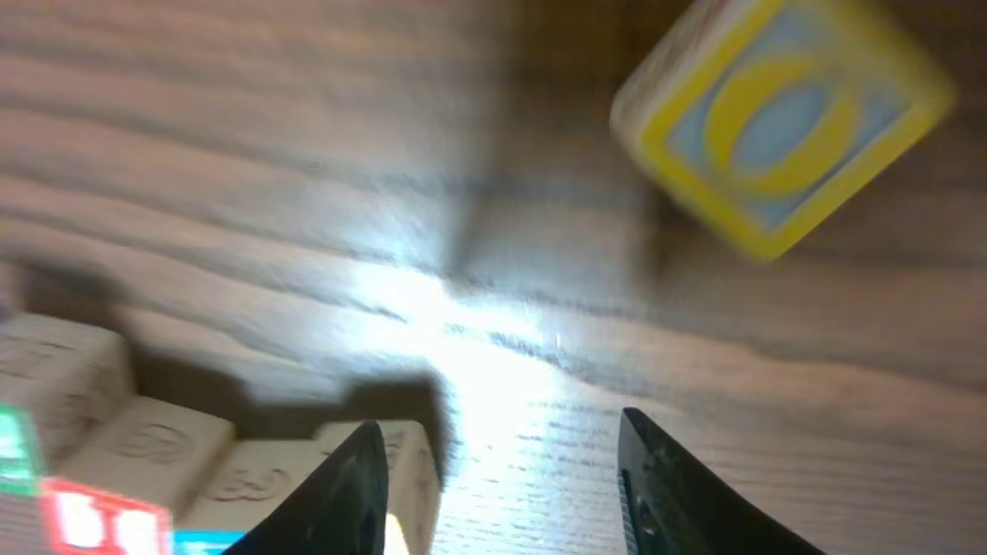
[request] Along the direction of approach, how far does the end cube seen at column 420, row 461 lie ahead of the tips? Report lengths in cm.
[reply] 2.7
[request] What's the vertical misalignment between the gripper heading and the end cube seen at column 420, row 461, seen in the wrist cam? Report lengths in cm. Use signs: + is up.
[reply] -2.7
[request] What's the left-right separation from the fingertips to the end cube seen at column 420, row 461? Report lengths in cm. Count right as positive.
[reply] -1.8
